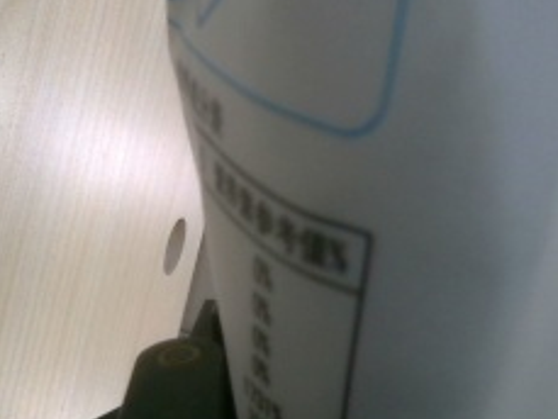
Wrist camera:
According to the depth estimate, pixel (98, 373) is 318 mm from the camera.
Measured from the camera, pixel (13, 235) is 212 mm away.
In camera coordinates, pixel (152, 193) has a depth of 355 mm.
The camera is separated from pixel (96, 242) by 284 mm.
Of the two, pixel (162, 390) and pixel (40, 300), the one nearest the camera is pixel (162, 390).
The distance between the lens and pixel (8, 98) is 196 mm.
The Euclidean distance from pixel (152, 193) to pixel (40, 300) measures 128 mm.
